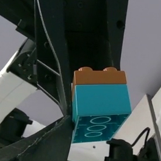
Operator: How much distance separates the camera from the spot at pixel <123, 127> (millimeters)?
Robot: ~875 millimeters
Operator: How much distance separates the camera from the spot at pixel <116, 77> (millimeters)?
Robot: ~138 millimeters
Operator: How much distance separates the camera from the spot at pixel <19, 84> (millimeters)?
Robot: ~384 millimeters
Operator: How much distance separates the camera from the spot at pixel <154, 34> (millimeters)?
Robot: ~682 millimeters
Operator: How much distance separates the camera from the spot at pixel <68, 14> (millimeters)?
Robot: ~209 millimeters
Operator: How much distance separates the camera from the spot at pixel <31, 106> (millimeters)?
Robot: ~872 millimeters
